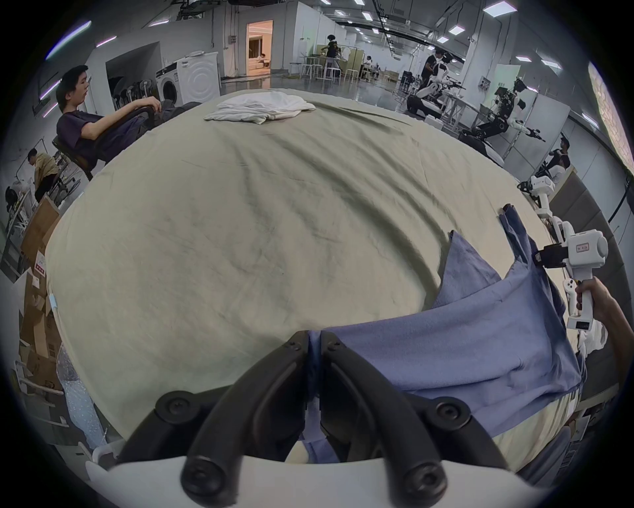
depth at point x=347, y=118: 429 mm
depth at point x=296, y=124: 367 mm
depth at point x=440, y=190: 285 mm
